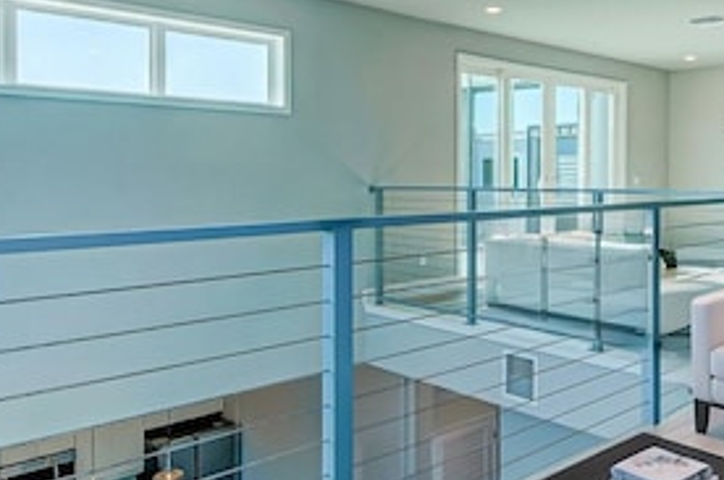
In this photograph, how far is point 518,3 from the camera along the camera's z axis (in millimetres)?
5383

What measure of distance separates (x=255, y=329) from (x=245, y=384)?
0.37 metres

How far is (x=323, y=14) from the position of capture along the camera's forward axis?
5.60 m

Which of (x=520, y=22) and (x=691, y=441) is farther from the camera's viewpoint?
(x=520, y=22)

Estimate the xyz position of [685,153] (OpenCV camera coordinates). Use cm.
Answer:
(408, -108, 835)

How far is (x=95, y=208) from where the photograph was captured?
15.7ft

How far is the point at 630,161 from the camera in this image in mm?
8080

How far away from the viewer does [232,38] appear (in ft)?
17.5

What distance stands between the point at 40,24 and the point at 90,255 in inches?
55.5

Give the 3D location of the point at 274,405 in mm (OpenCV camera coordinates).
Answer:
(-666, 1373, 6526)

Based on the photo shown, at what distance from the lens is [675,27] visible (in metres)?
5.95

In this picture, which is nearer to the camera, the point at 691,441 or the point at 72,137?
the point at 691,441

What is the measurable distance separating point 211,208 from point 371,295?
1.38 m

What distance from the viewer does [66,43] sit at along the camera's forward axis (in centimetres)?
476

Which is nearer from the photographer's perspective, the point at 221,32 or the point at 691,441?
the point at 691,441

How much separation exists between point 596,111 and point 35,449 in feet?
19.9

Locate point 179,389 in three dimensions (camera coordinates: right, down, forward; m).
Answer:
(-1.11, 0.94, 5.10)

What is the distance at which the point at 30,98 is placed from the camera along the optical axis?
458 cm

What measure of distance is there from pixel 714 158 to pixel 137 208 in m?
6.48

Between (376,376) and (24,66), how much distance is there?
3.49 m

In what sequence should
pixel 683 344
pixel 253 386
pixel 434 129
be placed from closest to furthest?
1. pixel 683 344
2. pixel 253 386
3. pixel 434 129

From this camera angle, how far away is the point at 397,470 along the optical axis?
21.5 feet

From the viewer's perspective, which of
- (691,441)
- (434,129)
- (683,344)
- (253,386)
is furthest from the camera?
(434,129)
